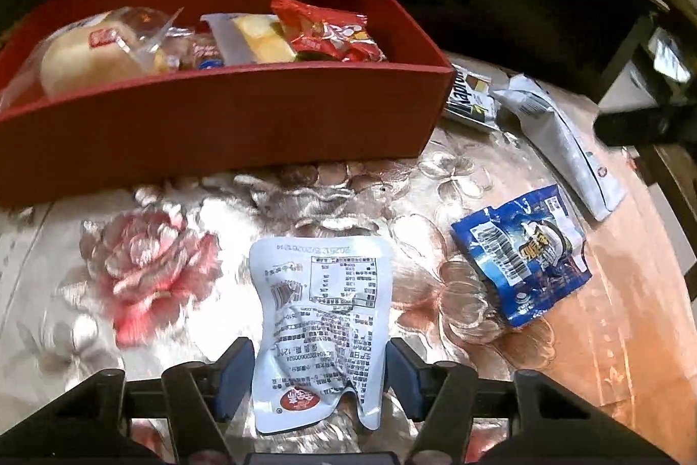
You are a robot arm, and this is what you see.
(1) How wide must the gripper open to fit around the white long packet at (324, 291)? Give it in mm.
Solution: 52 mm
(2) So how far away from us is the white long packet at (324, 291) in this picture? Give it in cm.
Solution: 16.0 cm
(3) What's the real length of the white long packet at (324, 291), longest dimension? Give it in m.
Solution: 0.078 m
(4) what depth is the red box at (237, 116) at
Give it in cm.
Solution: 17.9 cm
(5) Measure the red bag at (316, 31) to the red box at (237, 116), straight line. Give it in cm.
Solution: 8.5 cm
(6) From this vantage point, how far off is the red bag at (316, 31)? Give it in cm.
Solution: 20.7 cm
